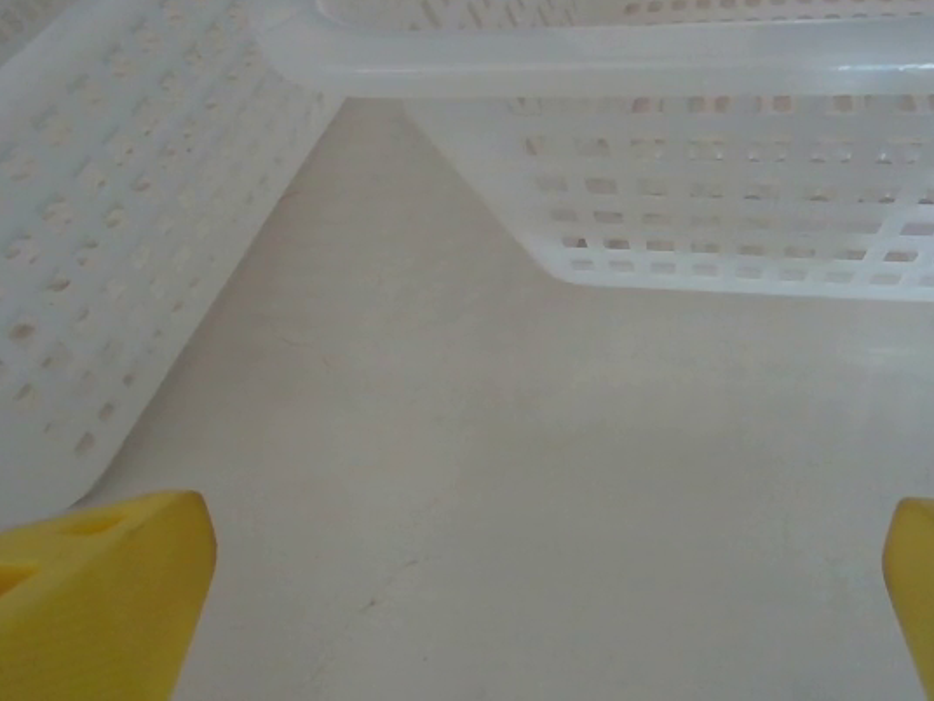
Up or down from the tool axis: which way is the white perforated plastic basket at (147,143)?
Up.
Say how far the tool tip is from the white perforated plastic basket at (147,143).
Approx. 6 inches.
